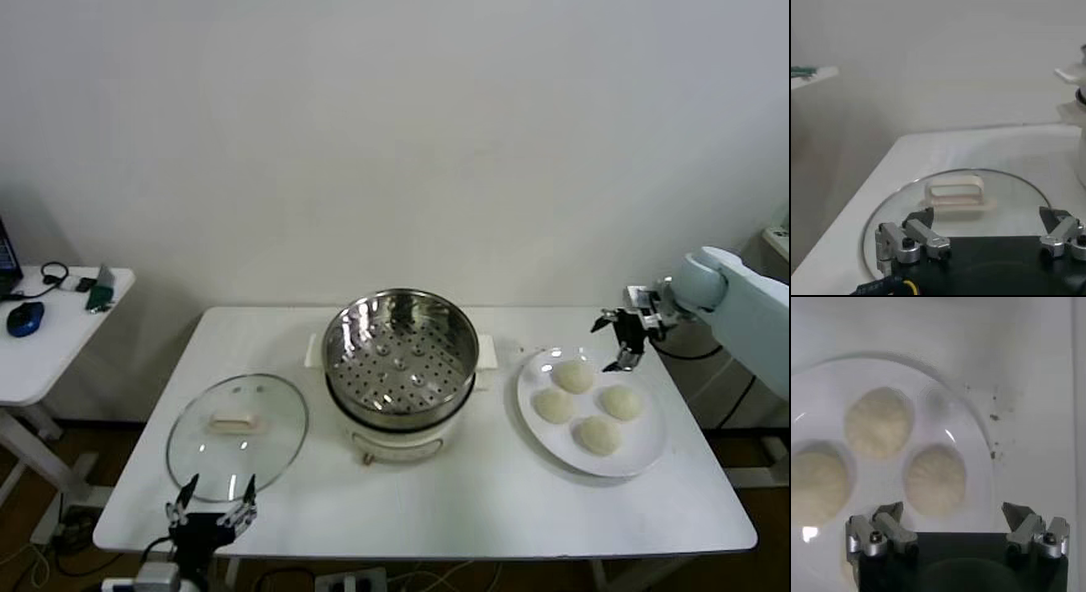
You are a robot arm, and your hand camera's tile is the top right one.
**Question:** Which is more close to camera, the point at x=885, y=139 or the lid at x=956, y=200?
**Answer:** Pretty sure it's the lid at x=956, y=200.

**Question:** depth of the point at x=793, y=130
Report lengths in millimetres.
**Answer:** The camera is 853 millimetres from the point at x=793, y=130.

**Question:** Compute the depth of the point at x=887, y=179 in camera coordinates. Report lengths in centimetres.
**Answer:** Roughly 56.0 centimetres from the viewpoint.

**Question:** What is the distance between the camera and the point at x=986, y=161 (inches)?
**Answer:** 22.1 inches or so.

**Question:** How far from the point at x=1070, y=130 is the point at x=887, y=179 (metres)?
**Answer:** 0.460 metres or so.

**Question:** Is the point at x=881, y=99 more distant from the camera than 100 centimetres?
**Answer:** no

